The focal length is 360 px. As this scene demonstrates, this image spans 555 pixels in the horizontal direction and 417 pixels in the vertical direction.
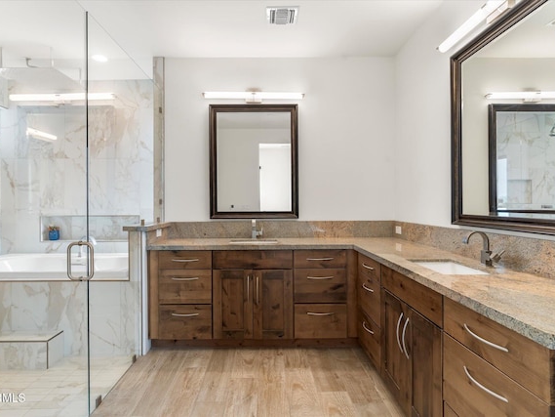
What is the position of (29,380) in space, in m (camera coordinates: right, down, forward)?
(-1.18, 0.82, 1.69)

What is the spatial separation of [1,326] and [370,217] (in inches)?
117

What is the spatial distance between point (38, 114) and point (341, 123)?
2.57 meters

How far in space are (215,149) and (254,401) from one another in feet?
7.23

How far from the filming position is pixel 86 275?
212 centimetres

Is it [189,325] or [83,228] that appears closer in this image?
[83,228]

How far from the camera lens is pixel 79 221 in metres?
2.07

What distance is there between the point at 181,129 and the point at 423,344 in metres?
2.78

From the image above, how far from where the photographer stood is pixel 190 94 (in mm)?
3491

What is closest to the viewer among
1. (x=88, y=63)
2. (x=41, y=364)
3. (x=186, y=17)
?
(x=41, y=364)

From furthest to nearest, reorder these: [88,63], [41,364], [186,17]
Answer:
[186,17] → [88,63] → [41,364]

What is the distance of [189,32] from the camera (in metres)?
2.97

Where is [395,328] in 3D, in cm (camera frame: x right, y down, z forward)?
(68, 70, 212)

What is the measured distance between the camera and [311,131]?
3556mm

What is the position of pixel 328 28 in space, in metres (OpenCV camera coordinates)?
(0.41, -1.46, 2.95)

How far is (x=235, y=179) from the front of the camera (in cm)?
347

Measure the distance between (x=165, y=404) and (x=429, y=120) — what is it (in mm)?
2741

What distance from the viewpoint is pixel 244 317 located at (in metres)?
2.99

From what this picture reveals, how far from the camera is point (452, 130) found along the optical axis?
2.49 m

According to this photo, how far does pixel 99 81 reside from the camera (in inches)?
100

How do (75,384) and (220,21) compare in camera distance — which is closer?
(75,384)

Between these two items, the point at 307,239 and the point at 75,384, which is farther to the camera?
the point at 307,239

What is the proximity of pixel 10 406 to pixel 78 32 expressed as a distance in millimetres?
2034
